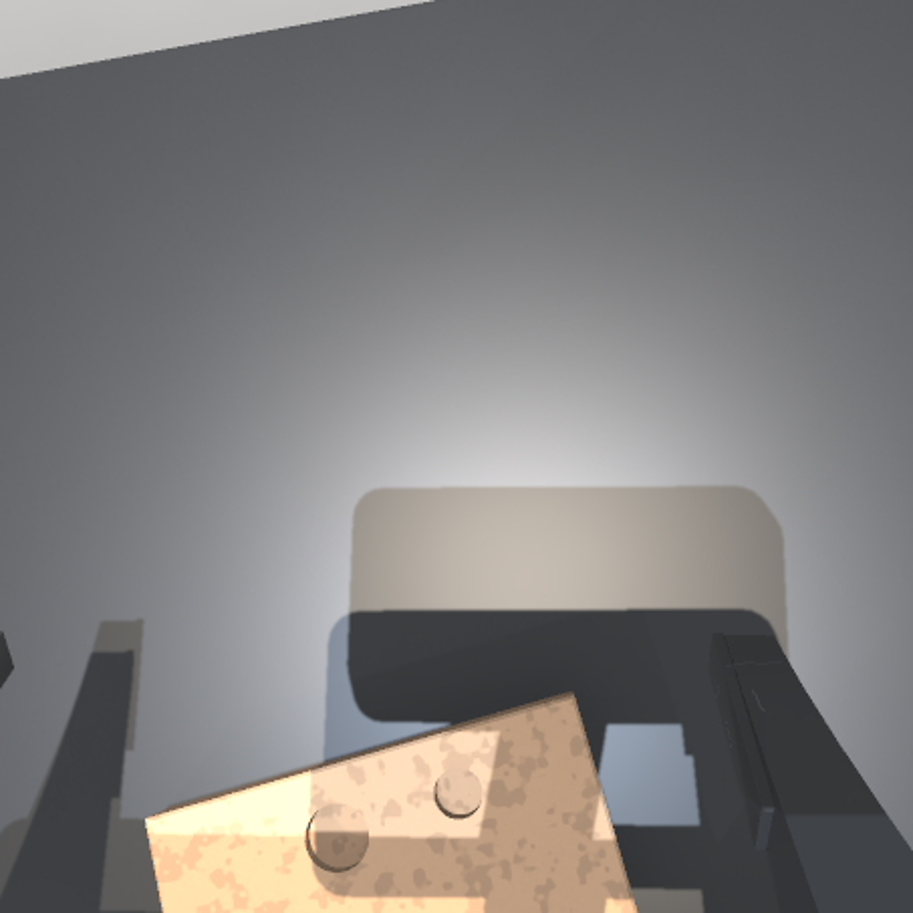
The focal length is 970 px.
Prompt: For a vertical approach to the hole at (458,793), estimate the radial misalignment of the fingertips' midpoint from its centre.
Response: 2 centimeters

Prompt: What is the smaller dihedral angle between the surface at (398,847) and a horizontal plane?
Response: 0°

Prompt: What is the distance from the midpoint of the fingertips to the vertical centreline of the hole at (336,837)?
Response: 3 centimeters

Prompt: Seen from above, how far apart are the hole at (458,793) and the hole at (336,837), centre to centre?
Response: 2 centimeters

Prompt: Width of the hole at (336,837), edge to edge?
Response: 1 centimeter

